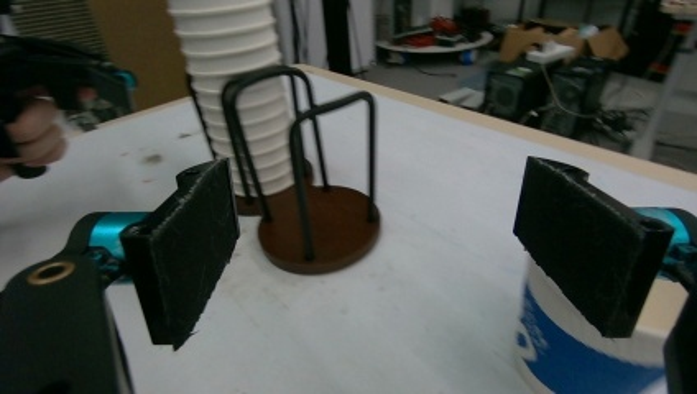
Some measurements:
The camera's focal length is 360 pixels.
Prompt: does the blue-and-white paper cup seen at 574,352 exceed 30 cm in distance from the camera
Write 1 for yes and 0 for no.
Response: 0

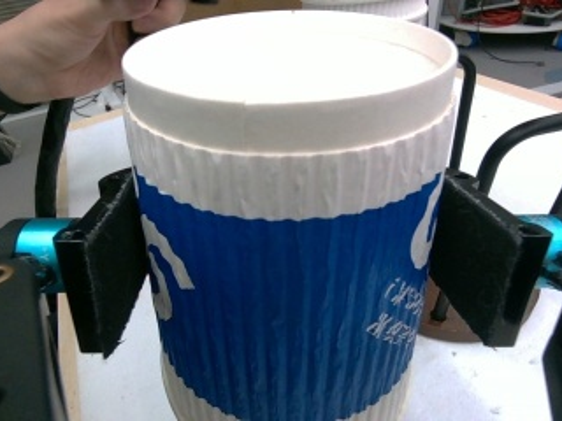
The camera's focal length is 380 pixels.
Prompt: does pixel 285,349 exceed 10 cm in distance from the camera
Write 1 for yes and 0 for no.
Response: 0

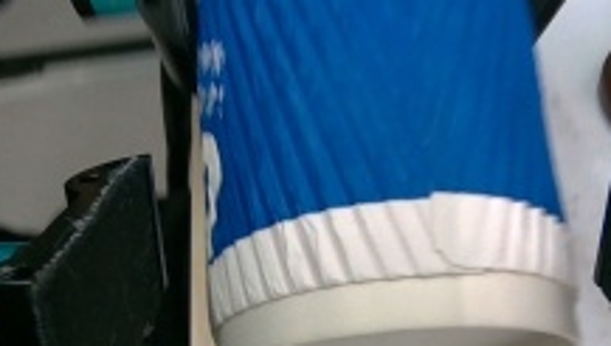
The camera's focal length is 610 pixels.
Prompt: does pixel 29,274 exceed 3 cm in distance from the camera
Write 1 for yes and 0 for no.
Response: 1

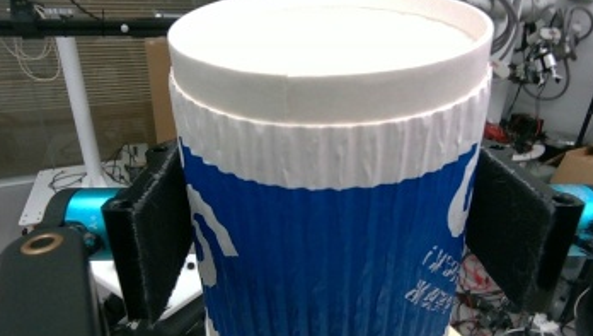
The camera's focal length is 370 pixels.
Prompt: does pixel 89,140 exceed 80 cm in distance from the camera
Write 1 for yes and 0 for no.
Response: 1

